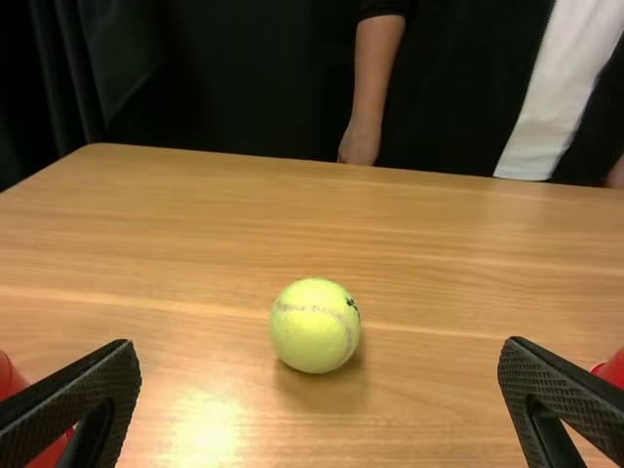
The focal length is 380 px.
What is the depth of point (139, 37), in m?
0.587
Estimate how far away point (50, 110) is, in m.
0.660
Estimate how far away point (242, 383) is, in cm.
26.0
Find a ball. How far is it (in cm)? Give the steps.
Position in the image: (315, 327)
Opposite edges: (315, 278), (315, 372)
Size in the image = 372 - 278 = 94 px
Physical size: about 6.2 cm
Depth = focal length * physical size / size in the image = 380 * 6.2 / 94 = 25.1 cm
